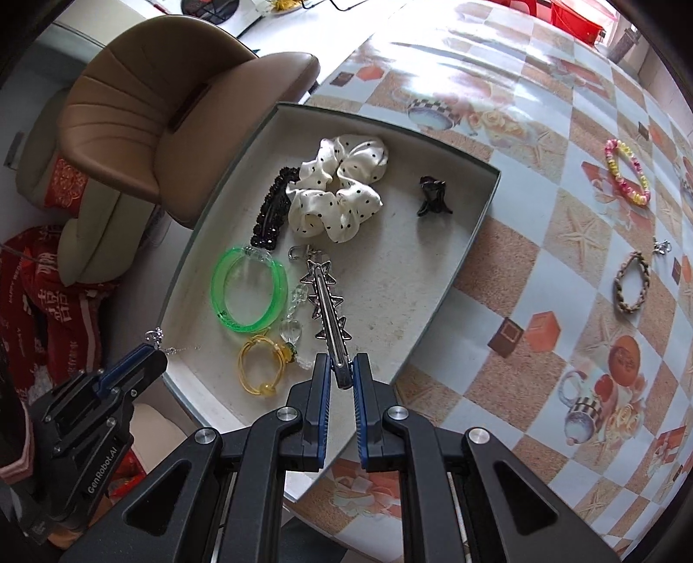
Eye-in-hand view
Between the black beaded clip seen at x=272, y=207 and the polka-dot scrunchie seen at x=341, y=186, the one that comes first in depth is the polka-dot scrunchie.
Taking depth into account, the polka-dot scrunchie seen at x=341, y=186 and the tan chair seen at x=173, y=99 are 79 centimeters apart.
In the real scene, the point at x=284, y=348 and the silver star hair clip seen at x=326, y=298 are separated by 9 centimeters, point to point.
The black beaded clip seen at x=272, y=207 and the shallow white tray seen at x=437, y=276 are 15 centimeters apart.
Along the camera's viewing axis, the tan chair seen at x=173, y=99 is 52 centimeters out.
